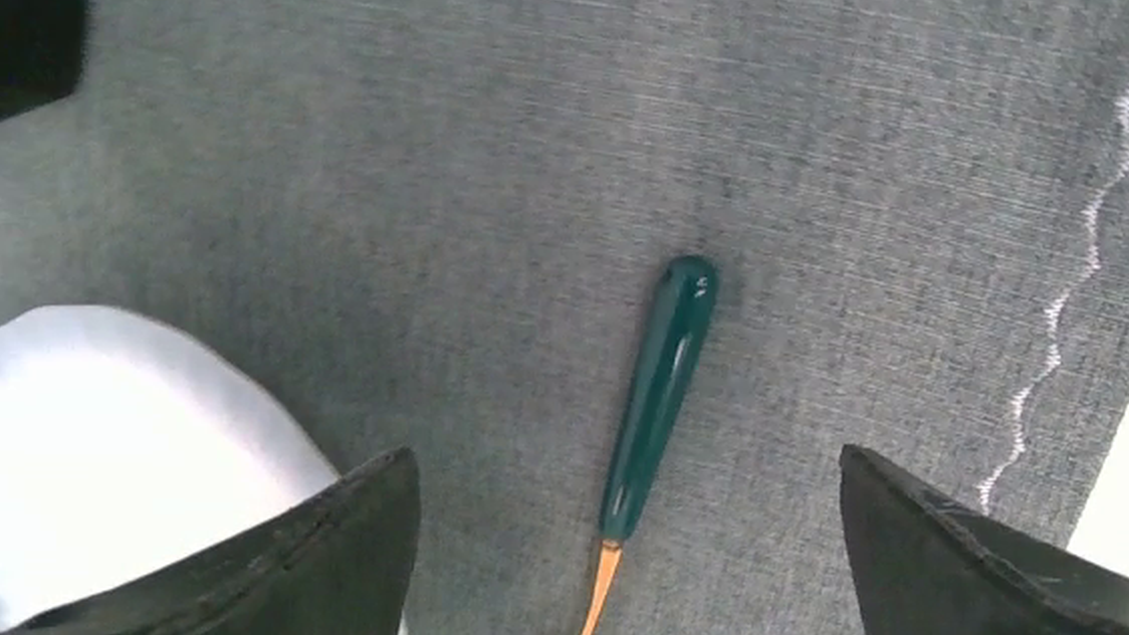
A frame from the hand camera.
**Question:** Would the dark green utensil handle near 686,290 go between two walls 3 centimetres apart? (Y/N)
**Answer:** Y.

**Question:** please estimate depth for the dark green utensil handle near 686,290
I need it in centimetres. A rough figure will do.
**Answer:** About 20 centimetres.

